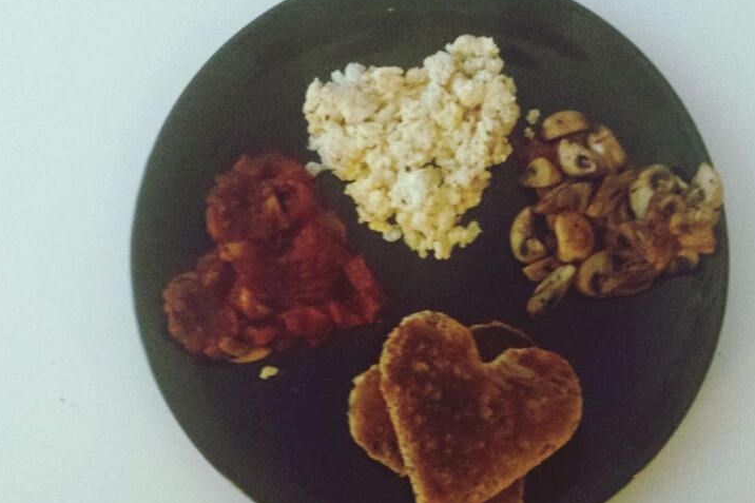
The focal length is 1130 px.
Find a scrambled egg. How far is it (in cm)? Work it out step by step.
Position in the image: (415, 139)
Endpoints: (355, 200), (501, 59)
Span in pixels = sqrt((501 - 355)^2 + (200 - 59)^2) = 203 px
True span ≈ 9.2 cm
Depth = focal length * true span / span in pixels = 1130 * 9.2 / 203 = 51.2 cm
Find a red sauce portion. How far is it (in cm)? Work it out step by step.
Position in the image: (268, 267)
Endpoints: (202, 353), (316, 197)
Span in pixels = sqrt((316 - 202)^2 + (353 - 197)^2) = 193 px
True span ≈ 8.6 cm
Depth = focal length * true span / span in pixels = 1130 * 8.6 / 193 = 50.4 cm
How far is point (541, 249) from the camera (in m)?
0.52
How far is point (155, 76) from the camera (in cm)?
55.0
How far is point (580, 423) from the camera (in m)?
0.51
